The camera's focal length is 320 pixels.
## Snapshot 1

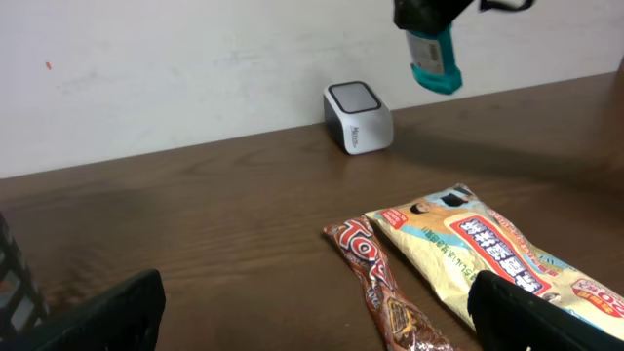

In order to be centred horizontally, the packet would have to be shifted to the left.
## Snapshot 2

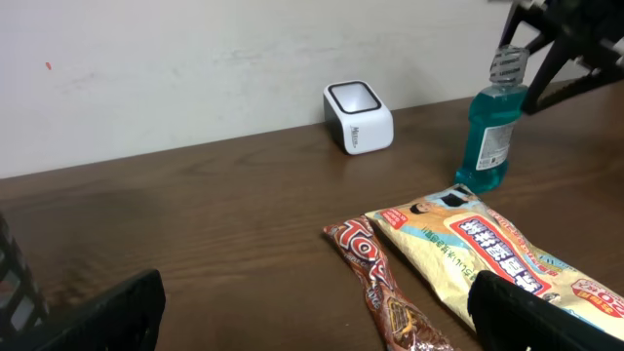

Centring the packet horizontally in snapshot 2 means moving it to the left.
